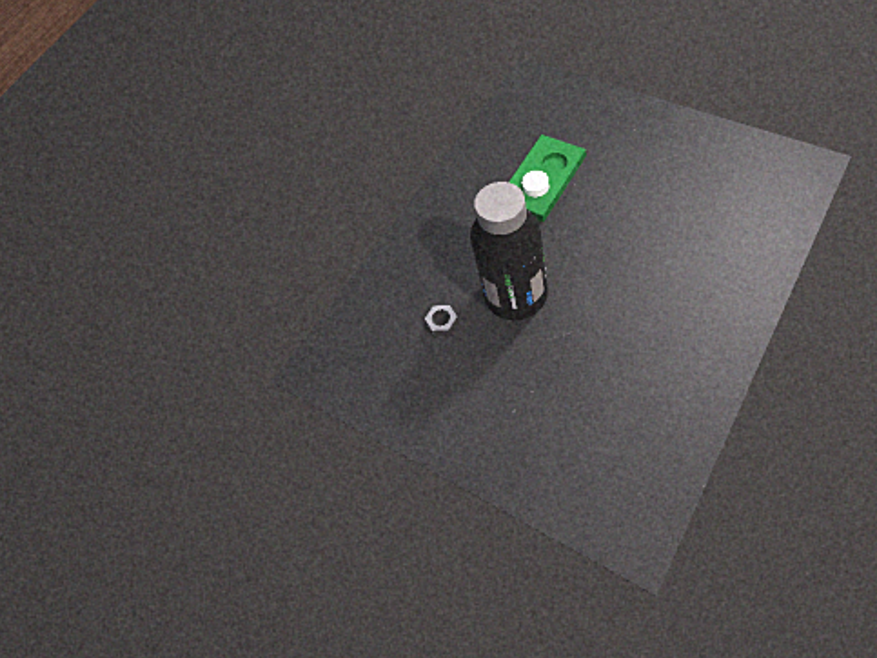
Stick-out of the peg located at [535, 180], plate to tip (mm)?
7

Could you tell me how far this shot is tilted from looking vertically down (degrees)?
31

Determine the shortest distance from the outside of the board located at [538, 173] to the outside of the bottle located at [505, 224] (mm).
41

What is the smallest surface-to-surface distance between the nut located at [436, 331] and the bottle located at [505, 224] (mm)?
23

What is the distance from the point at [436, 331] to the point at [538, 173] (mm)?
146

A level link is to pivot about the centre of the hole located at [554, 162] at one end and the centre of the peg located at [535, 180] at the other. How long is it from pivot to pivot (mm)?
27

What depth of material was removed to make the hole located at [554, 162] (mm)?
5

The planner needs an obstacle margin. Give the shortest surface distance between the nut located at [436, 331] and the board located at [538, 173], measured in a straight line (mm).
96

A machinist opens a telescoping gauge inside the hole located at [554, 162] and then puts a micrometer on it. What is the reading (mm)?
19

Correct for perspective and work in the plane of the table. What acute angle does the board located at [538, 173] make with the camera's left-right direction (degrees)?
58

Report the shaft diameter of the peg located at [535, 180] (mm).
19

